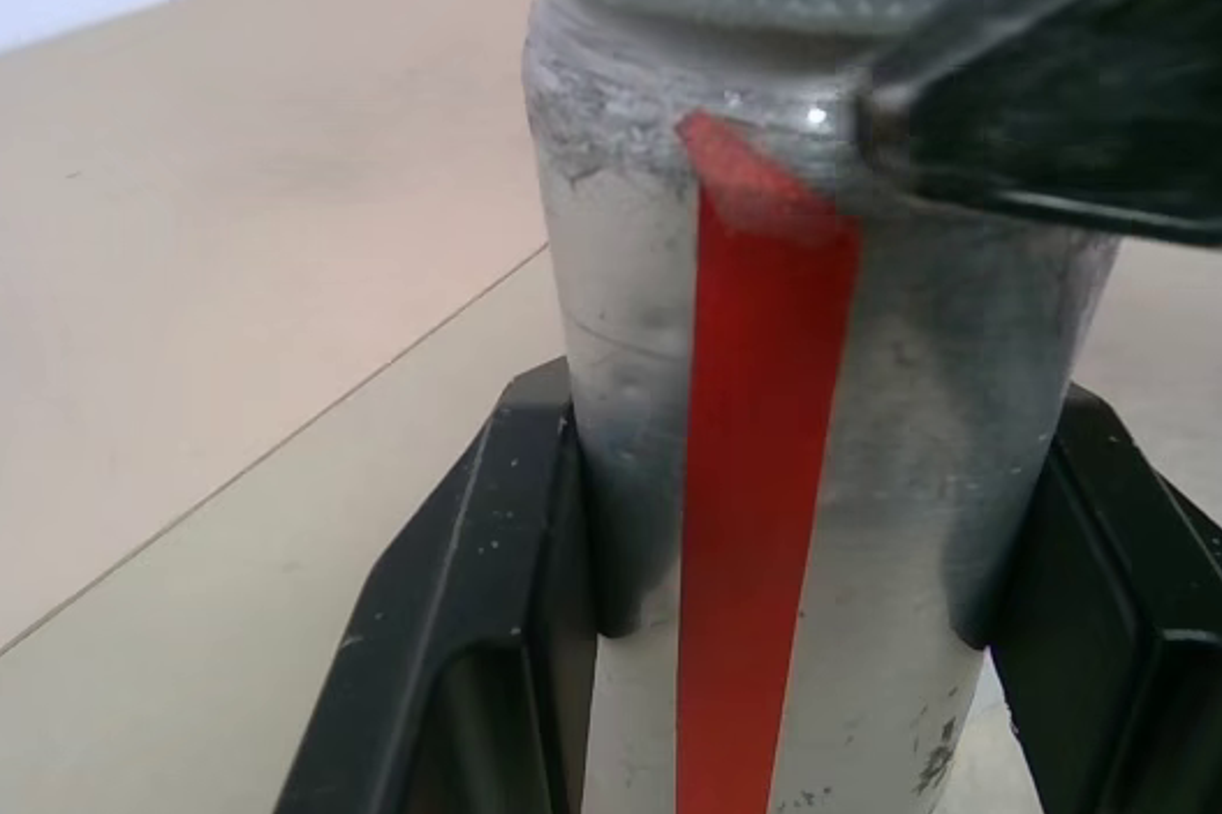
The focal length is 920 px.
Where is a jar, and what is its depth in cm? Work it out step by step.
Position in the image: (804, 463)
Edges: (565, 323), (1086, 323)
Span in pixels = 1086 - 565 = 521 px
Physical span ≈ 3.7 cm
Depth = focal length × physical span / span in pixels = 920 × 3.7 / 521 = 6.5 cm
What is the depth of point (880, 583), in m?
0.07
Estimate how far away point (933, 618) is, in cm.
7.4
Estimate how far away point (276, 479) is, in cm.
23.7
